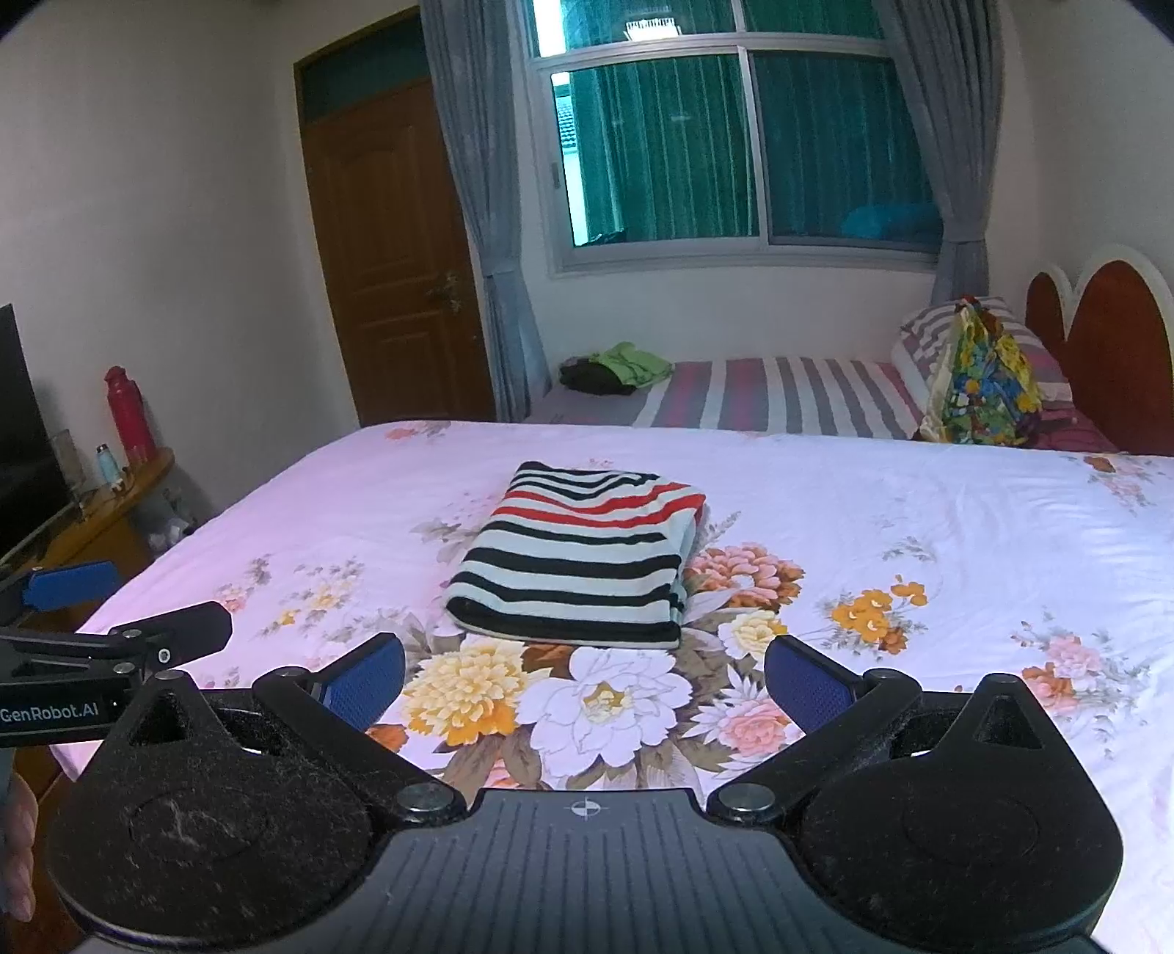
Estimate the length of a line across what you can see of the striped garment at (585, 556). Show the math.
Real span ≈ 20.5 cm
Edges: (473, 542), (681, 568)
Span in pixels = √((681 − 473)² + (568 − 542)²) = 210 px
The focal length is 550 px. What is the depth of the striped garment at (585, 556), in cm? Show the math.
Distance from the camera = focal length × real span ÷ span in pixels = 550 × 20.5 ÷ 210 = 53.7 cm
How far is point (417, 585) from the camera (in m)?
0.575
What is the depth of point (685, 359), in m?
2.191
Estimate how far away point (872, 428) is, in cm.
143.3
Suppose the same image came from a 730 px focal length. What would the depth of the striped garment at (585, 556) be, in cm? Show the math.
Distance from the camera = focal length × real span ÷ span in pixels = 730 × 20.5 ÷ 210 = 71.3 cm
